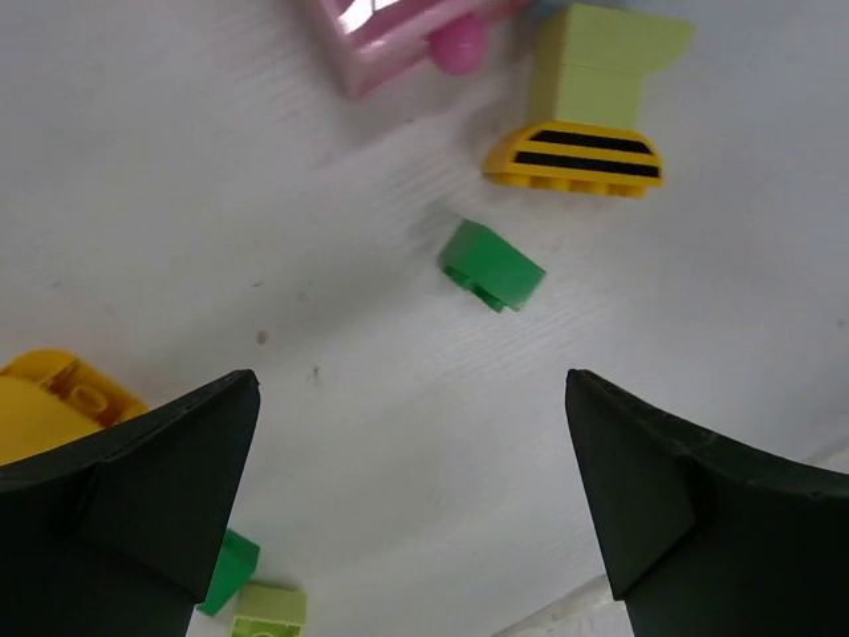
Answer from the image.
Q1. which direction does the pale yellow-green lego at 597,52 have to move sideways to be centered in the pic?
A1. left

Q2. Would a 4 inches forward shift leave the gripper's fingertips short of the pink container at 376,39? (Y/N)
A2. N

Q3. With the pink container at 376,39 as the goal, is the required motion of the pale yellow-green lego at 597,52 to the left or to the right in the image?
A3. left

